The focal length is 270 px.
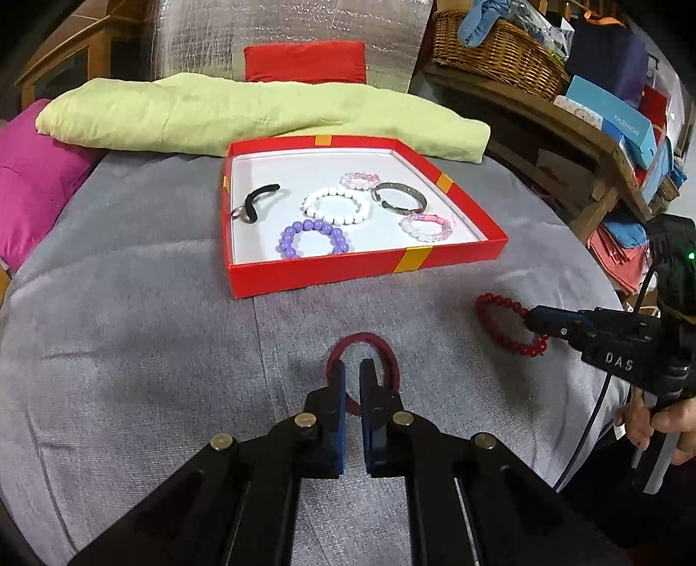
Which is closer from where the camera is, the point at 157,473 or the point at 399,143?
the point at 157,473

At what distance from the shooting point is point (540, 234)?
34.8cm

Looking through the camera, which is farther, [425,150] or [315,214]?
[425,150]

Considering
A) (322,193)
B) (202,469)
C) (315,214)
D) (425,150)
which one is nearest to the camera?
(202,469)

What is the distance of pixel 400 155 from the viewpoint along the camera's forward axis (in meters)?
0.382

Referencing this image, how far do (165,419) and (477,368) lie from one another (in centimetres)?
20.7

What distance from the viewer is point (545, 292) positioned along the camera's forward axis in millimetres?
243

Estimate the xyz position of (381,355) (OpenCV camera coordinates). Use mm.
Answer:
(22, 36, 168)

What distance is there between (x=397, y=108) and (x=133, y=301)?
52.8cm

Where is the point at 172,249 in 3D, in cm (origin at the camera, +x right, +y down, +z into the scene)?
(-15.6, -4.4, 19.9)

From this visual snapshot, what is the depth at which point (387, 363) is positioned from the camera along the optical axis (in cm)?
16.5

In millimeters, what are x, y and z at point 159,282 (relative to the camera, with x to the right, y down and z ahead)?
(-150, -13, 174)

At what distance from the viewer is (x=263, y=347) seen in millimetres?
158

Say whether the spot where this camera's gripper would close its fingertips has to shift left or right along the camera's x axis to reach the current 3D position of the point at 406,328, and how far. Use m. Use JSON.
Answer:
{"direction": "right", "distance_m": 0.041}

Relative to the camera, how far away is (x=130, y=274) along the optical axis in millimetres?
173

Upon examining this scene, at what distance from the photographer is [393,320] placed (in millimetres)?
187

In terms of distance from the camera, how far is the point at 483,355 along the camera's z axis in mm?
179

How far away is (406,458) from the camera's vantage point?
0.070m

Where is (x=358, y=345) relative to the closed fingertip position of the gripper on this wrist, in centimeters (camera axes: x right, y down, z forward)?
(0.7, -0.5, 4.0)

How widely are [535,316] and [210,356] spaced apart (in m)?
0.236

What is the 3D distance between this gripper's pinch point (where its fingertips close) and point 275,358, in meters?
0.050

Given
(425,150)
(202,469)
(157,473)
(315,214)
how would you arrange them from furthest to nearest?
(425,150), (315,214), (157,473), (202,469)

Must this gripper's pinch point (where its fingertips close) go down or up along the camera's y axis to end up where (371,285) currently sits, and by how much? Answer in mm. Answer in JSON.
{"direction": "up", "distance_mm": 45}

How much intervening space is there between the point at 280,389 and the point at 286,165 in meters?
0.288

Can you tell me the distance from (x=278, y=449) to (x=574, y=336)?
19.9 cm

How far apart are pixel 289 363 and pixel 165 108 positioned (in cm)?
39.6

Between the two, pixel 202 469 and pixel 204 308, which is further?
pixel 204 308
